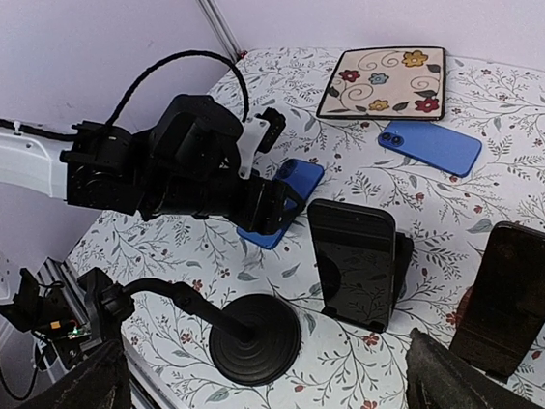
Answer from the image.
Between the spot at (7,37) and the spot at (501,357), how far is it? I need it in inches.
34.7 in
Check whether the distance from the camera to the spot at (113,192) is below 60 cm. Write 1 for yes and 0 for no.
1
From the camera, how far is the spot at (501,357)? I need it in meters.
0.221 m
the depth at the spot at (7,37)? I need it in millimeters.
437 mm
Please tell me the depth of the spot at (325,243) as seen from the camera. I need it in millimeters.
269 mm
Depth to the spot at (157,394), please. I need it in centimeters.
35.9 cm
